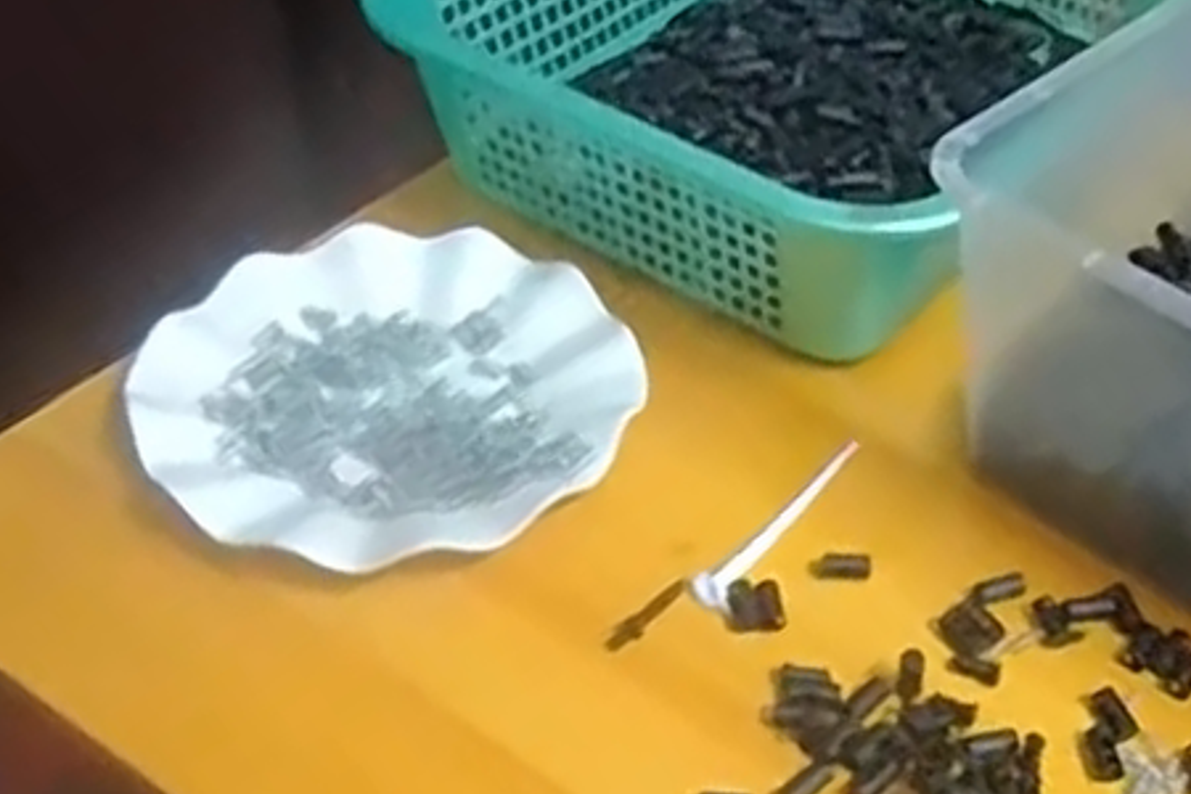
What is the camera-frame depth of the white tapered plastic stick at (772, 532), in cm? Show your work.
Edge pixels: (849, 440), (707, 608)
True size across the line of sight ≈ 8.4 cm
Size in pixels = √((849 - 707)² + (608 - 440)²) = 220 px
Focal length ≈ 1560 px
Depth = focal length · true size / size in pixels = 1560 · 8.4 / 220 = 59.6 cm
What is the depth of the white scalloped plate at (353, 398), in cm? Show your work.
Edge pixels: (131, 441), (642, 347)
True size across the line of sight ≈ 20.3 cm
Size in pixels = √((642 - 131)² + (441 - 347)²) = 520 px
Depth = focal length · true size / size in pixels = 1560 · 20.3 / 520 = 60.9 cm
